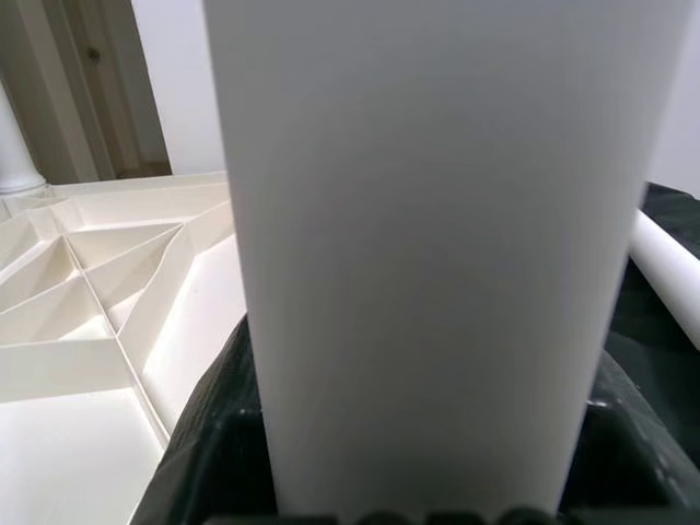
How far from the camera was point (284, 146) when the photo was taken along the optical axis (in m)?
0.049

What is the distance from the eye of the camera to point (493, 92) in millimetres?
45

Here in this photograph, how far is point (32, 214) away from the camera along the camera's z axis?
42.8 cm

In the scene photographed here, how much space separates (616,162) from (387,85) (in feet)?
0.090

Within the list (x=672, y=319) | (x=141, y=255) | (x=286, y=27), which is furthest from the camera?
(x=141, y=255)

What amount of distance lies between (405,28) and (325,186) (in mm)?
18

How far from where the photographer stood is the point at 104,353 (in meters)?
0.233

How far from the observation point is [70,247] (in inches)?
13.94

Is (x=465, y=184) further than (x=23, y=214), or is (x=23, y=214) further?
(x=23, y=214)

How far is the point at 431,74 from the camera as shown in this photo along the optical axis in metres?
0.045

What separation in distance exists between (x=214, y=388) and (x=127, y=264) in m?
0.288

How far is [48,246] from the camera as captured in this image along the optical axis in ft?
1.176

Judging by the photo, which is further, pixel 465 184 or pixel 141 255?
pixel 141 255

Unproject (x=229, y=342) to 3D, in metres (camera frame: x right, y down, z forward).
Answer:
(-0.019, 0.013, 0.068)

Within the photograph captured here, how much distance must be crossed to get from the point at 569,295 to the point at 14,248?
0.435 meters

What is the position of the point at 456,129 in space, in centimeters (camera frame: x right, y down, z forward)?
(1.1, -1.3, 4.7)

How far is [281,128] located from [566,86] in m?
0.030

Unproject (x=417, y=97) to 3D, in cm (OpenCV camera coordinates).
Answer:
(0.7, -1.6, 4.6)

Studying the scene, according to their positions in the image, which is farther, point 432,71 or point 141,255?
point 141,255

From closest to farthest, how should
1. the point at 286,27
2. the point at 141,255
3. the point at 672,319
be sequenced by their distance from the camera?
the point at 286,27 → the point at 672,319 → the point at 141,255

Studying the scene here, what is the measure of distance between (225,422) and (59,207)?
0.464 meters

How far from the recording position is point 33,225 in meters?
0.411

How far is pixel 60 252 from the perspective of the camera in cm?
35.3
